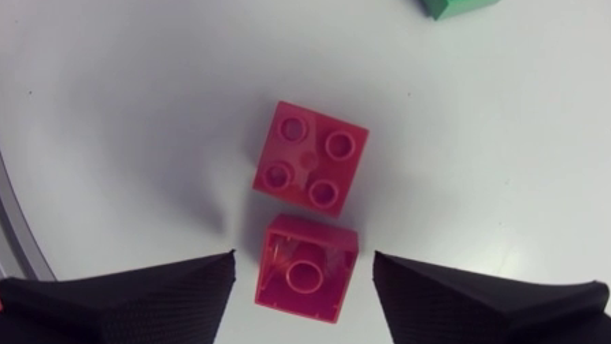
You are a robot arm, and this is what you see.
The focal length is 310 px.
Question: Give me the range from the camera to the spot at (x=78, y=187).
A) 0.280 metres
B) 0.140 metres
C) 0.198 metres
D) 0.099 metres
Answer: B

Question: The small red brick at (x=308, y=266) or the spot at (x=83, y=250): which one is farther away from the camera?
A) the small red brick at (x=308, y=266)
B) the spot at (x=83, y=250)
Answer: B

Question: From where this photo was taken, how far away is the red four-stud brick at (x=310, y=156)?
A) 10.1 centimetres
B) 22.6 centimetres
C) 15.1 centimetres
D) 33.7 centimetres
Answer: A

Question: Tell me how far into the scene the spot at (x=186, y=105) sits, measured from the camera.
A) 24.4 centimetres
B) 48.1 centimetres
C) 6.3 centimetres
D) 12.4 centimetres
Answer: D

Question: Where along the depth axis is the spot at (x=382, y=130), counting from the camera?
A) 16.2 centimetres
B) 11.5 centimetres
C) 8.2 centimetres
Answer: B

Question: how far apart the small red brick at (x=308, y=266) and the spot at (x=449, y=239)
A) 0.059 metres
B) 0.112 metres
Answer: A

